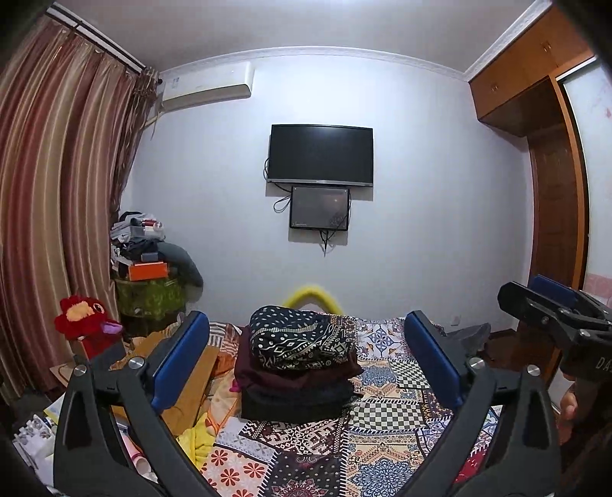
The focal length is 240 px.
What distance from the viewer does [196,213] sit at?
1586 mm

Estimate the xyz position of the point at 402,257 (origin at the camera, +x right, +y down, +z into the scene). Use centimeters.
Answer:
(67.6, 8.0, 154.8)

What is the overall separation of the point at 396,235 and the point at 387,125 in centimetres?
80.1

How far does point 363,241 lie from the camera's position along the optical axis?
1552mm

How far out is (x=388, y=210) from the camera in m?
1.524

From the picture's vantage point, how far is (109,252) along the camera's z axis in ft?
3.963

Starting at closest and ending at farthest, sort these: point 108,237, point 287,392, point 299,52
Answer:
point 287,392 < point 108,237 < point 299,52

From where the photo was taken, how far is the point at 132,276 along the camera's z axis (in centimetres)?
112.1

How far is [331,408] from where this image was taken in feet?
1.426

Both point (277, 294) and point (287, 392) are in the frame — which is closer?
point (287, 392)

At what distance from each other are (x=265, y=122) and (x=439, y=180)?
134.1 cm

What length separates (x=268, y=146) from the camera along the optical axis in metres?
1.526

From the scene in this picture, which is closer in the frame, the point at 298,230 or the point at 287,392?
the point at 287,392

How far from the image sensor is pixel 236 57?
1445 millimetres

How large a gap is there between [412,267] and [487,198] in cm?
90.7

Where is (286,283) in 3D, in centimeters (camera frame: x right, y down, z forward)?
(-13.7, 25.8, 160.1)

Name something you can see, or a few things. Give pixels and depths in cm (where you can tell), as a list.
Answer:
- striped curtain [50,214]
- red plush toy [82,317]
- yellow cloth [195,432]: 33.7 cm
- patchwork-covered bed [390,421]: 41.5 cm

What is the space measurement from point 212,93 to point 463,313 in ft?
8.768
